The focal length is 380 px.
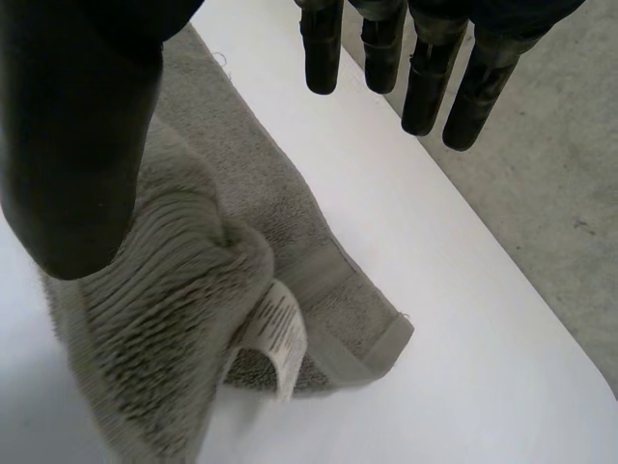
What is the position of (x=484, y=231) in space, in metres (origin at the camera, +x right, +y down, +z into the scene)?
(0.282, 0.004, 0.599)

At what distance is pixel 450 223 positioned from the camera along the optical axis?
539 millimetres

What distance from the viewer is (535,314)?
0.54 metres

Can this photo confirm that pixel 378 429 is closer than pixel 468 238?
Yes

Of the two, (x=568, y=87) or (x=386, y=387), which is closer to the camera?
(x=386, y=387)

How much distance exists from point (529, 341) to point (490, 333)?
0.09 metres

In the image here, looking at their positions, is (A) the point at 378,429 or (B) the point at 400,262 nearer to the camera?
(A) the point at 378,429

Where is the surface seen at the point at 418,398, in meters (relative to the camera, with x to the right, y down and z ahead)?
(0.091, 0.137, 0.306)

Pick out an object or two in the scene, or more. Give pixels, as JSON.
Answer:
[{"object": "white label", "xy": [275, 333]}]

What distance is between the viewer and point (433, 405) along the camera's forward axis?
0.31m

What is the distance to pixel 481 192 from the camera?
0.61 meters

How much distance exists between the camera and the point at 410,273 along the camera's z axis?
0.41 metres

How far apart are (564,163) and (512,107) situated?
10.8cm

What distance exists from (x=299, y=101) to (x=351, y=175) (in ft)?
0.39

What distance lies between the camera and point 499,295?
1.653 feet

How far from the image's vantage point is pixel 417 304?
0.38 meters

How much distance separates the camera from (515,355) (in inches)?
17.09

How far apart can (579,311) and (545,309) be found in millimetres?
50
